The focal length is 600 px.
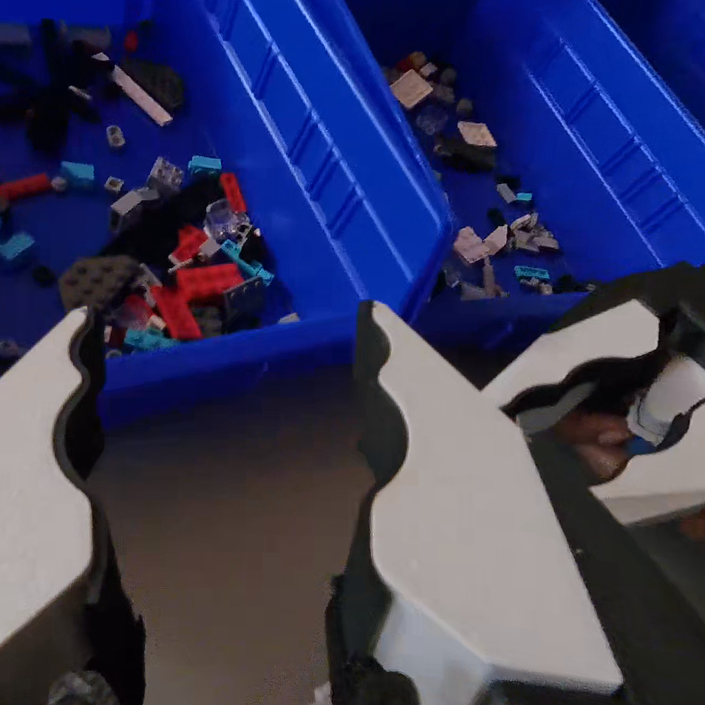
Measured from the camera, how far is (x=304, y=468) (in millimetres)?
276

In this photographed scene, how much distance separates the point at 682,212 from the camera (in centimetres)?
38.8

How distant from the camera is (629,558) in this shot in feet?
0.27

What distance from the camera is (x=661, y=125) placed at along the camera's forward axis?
39.5 cm

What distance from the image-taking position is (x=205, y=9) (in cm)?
33.5

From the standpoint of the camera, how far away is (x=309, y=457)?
0.918 feet

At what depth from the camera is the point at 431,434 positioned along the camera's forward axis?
0.10 meters

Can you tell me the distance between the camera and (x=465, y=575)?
0.245ft

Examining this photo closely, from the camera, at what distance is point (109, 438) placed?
0.784 feet
